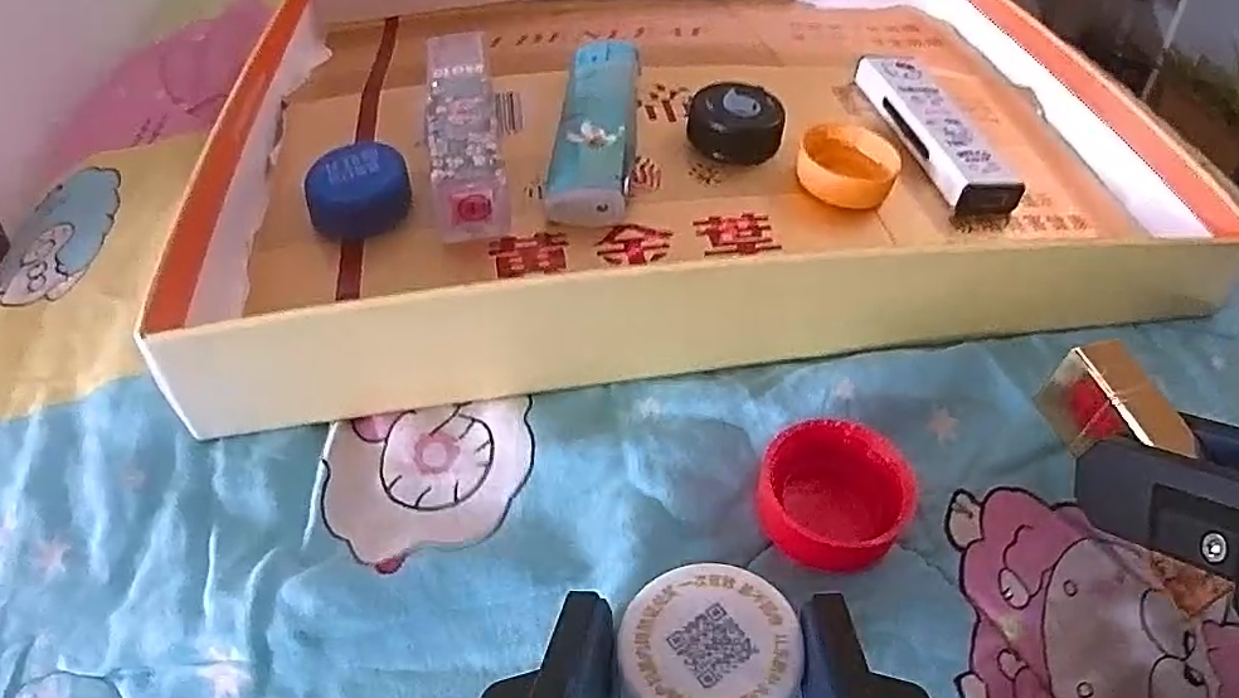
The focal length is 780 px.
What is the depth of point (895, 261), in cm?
16.1
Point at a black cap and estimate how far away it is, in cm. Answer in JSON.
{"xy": [735, 121], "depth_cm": 22.0}
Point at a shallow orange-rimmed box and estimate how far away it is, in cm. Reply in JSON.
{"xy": [676, 358], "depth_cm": 16.7}
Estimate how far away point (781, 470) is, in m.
0.152
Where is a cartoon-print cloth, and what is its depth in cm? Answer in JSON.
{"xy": [160, 560], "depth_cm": 12.8}
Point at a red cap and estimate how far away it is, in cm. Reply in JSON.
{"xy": [836, 490], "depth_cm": 15.6}
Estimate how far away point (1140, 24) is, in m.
1.284
